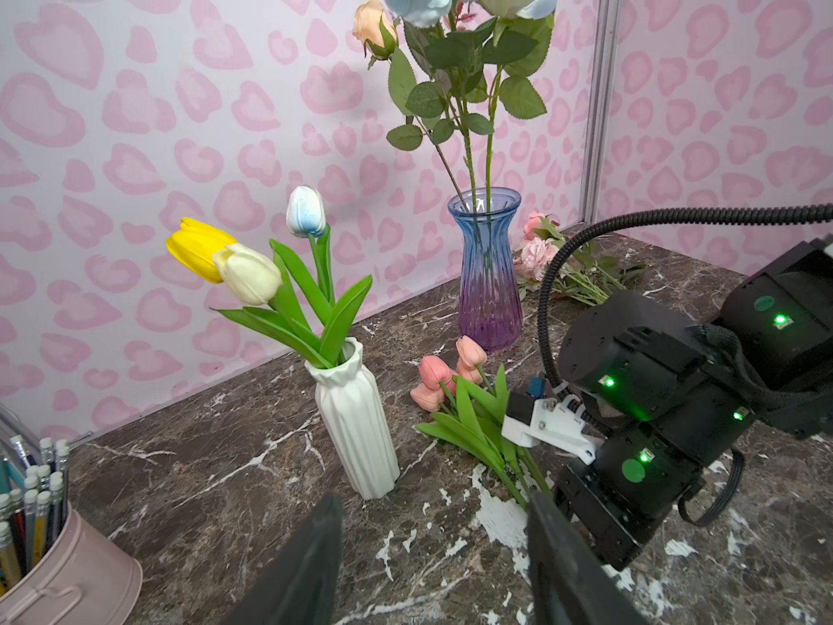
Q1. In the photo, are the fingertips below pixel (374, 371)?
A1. Yes.

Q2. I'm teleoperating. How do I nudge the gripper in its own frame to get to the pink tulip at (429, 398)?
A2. Left 1 cm / down 23 cm / forward 31 cm.

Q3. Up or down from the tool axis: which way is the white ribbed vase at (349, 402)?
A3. Down.

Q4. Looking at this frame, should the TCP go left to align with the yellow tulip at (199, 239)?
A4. Yes.

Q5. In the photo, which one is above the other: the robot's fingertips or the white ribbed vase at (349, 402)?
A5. The white ribbed vase at (349, 402).

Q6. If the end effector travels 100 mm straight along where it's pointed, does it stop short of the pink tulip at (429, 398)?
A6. Yes.

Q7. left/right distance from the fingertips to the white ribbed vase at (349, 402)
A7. Left 8 cm.

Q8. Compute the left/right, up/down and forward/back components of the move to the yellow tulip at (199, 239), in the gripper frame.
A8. Left 16 cm / up 2 cm / forward 17 cm.

